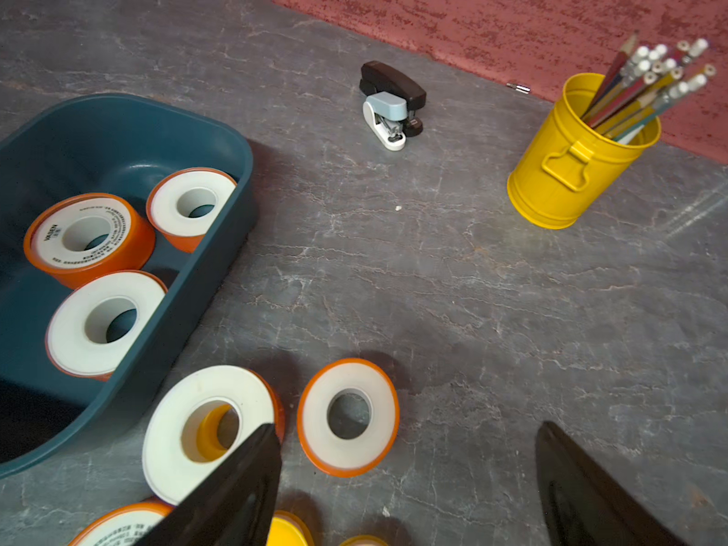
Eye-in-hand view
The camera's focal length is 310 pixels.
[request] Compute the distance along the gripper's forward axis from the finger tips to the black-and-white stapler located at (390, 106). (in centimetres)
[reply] 30.6 cm
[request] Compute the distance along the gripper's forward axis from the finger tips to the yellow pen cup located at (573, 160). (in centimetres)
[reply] 22.8 cm
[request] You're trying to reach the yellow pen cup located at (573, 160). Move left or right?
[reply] right
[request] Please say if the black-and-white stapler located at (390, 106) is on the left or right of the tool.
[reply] left
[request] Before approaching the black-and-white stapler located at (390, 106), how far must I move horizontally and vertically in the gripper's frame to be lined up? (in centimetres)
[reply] 1.6 cm left, 8.5 cm up
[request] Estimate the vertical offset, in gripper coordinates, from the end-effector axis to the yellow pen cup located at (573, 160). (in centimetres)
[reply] 4.4 cm up
